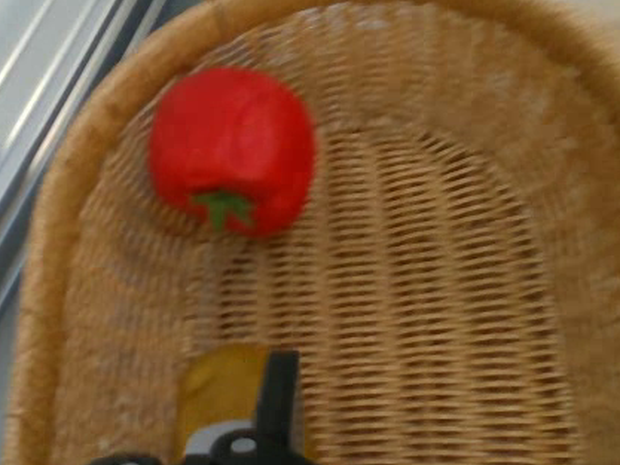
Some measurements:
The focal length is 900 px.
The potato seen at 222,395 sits 13 in from the camera.
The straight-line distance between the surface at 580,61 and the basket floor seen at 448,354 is 5 in.
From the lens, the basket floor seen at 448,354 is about 15 in away.
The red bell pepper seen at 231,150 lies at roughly 15 in from the camera.
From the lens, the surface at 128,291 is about 16 in away.
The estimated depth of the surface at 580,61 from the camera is 15 in.
